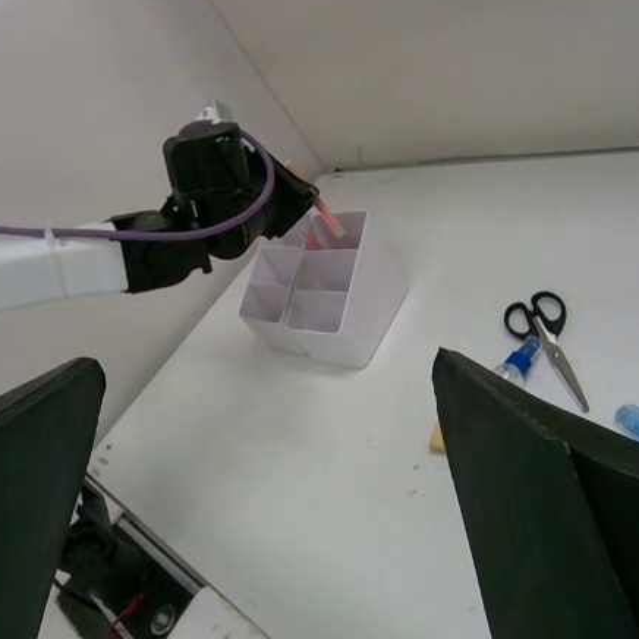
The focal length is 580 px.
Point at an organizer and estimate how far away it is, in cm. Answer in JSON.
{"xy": [324, 302], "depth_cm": 73.6}
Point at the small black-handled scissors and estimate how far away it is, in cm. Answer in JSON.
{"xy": [543, 320], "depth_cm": 61.5}
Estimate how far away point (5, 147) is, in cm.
82.2
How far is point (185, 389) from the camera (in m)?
0.898
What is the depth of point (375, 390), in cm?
68.1
